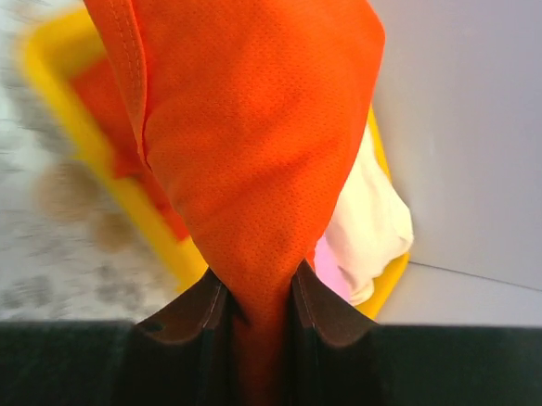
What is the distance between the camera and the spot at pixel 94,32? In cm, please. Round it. ~18 cm
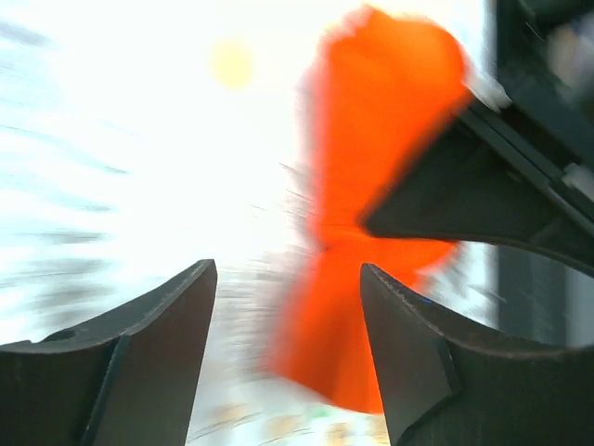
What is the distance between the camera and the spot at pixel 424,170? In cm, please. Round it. ~17 cm
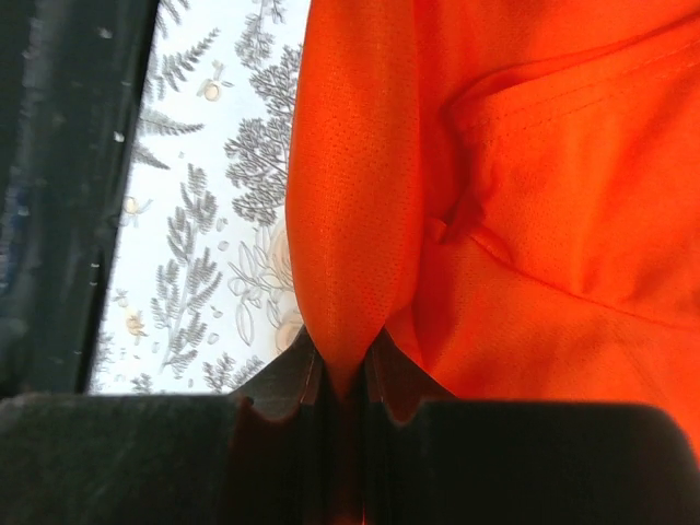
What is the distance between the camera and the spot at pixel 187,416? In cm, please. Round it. ~3 cm
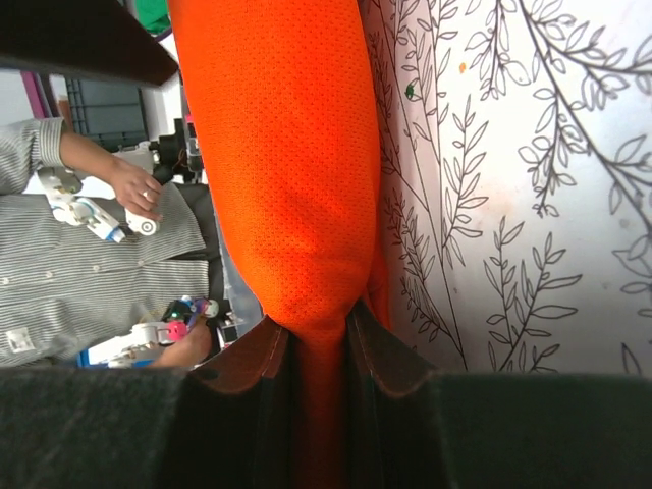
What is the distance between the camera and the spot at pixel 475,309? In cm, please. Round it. ~10 cm
